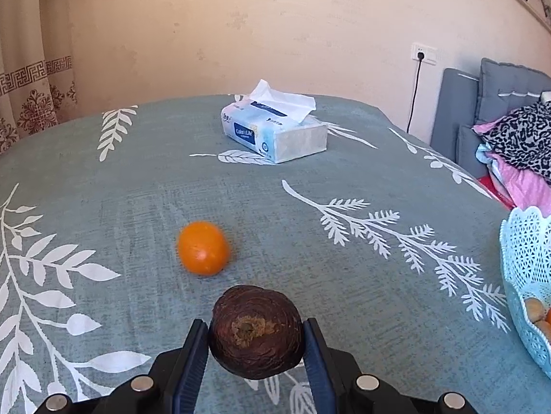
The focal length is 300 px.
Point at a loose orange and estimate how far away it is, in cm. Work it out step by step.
Position in the image: (204, 248)
Edge pixels: (177, 248), (231, 248)
Size in the image = 231 − 177 = 54 px
Physical size ≈ 4.0 cm
Distance = focal length × physical size ÷ size in the image = 300 × 4.0 ÷ 54 = 22.2 cm
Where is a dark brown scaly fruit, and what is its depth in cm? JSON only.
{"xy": [255, 337], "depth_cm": 11.4}
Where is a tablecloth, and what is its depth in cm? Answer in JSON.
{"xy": [64, 202], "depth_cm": 28.7}
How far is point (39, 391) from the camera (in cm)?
13.9
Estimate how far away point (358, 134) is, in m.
0.443
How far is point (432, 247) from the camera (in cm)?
25.2
